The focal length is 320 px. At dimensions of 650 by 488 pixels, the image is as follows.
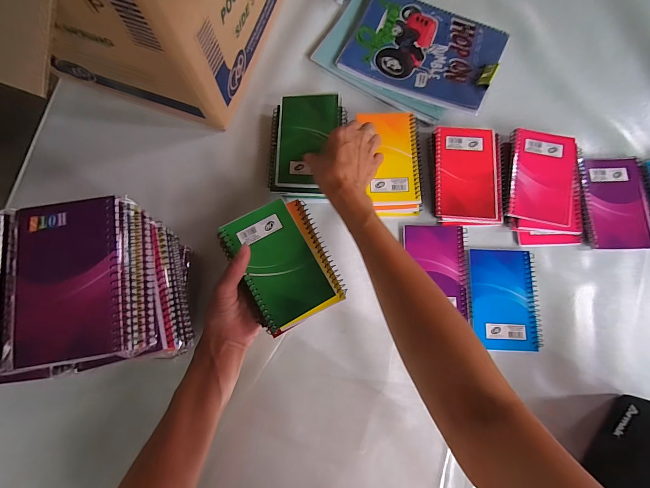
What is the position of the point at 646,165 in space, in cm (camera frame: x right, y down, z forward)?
(45.5, -11.1, 44.7)

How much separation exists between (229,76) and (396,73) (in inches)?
9.49

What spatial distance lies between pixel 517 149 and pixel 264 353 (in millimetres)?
443

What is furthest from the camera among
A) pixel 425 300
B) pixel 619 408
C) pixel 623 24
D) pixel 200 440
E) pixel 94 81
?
pixel 623 24

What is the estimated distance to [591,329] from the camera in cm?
40.1

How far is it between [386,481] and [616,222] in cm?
45.4

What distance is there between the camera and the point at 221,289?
0.338 meters

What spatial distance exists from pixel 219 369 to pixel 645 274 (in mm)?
559

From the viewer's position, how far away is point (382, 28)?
1.594 feet

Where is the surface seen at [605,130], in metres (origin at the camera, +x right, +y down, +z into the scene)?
(0.422, -0.170, 0.474)

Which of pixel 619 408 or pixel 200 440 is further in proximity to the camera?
pixel 619 408

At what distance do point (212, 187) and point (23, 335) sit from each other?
0.265m

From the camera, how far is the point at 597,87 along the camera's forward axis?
1.598ft

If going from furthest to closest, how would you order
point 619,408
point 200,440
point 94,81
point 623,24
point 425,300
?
point 623,24, point 94,81, point 619,408, point 200,440, point 425,300

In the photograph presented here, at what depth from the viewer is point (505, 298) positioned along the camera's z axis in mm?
417

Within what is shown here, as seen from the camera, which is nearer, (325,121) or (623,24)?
(325,121)

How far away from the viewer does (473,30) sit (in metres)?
0.475

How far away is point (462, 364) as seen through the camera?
236 millimetres

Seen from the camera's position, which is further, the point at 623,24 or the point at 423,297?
the point at 623,24

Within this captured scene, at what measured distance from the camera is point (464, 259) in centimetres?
42.4

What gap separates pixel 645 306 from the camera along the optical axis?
418 mm

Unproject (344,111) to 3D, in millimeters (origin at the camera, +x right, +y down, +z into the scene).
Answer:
(29, -192, 459)

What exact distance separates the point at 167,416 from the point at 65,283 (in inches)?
6.34
